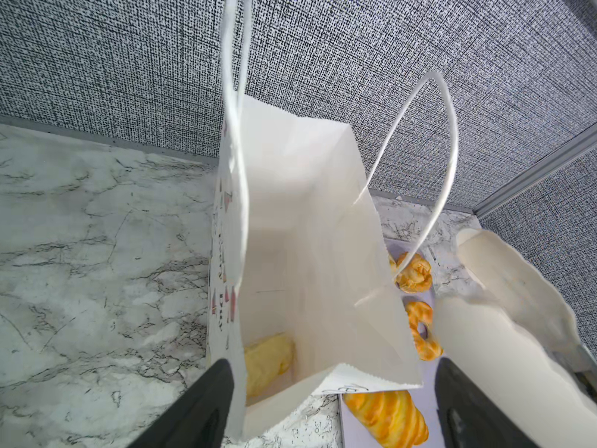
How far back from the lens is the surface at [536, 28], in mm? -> Roughly 370 mm.
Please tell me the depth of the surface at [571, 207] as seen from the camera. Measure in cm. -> Roughly 58.6 cm.
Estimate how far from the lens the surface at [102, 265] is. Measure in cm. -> Roughly 36.3 cm.
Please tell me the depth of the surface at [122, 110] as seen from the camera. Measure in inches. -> Roughly 17.7 in.
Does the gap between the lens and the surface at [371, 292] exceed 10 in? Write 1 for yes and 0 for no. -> 0
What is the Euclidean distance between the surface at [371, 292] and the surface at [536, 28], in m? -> Roughly 0.520 m.
